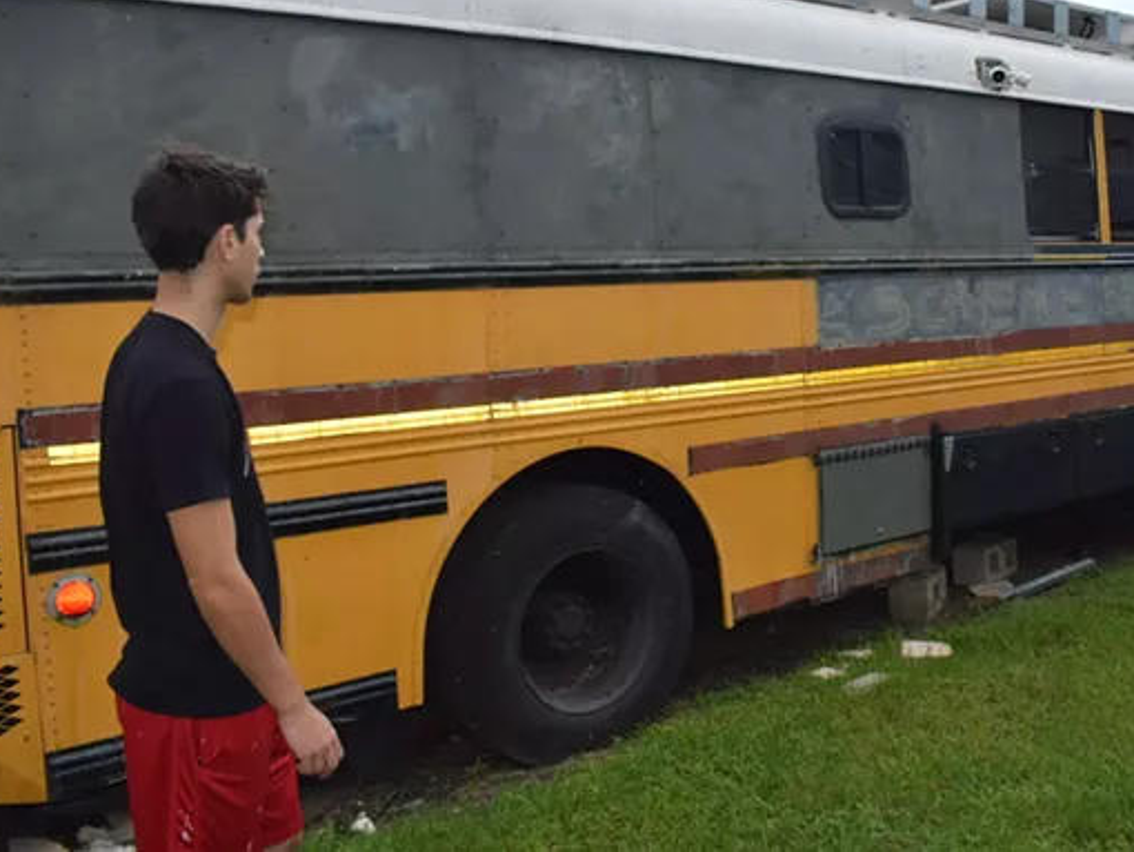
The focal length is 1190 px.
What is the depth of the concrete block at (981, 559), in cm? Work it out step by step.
Edges: (951, 568), (1018, 557)
Real size ≈ 34.5 cm
Apparent size = √((1018 − 951)² + (568 − 557)²) = 68 px
Distance = focal length × real size ÷ apparent size = 1190 × 34.5 ÷ 68 = 603.8 cm
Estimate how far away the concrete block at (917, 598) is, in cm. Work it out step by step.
Edges: (886, 597), (948, 597)
Real size ≈ 29.0 cm
Apparent size = 948 − 886 = 62 px
Distance = focal length × real size ÷ apparent size = 1190 × 29.0 ÷ 62 = 556.6 cm
